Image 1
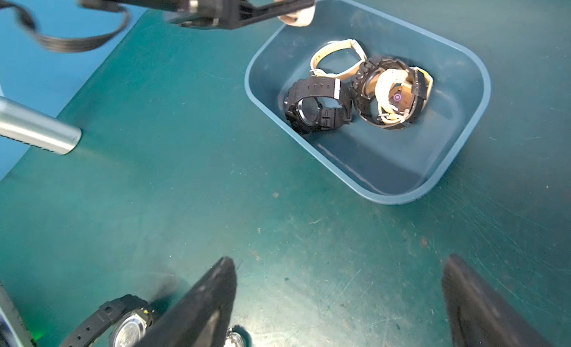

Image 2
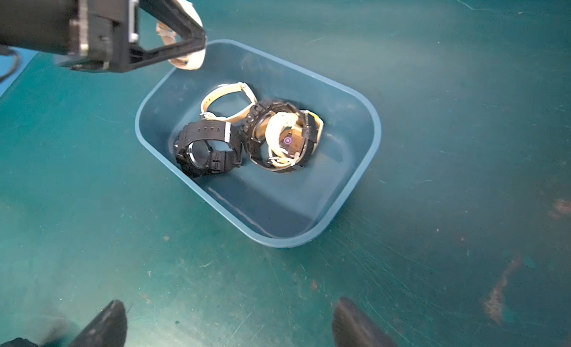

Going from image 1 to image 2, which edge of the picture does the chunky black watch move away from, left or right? right
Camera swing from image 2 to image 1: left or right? left
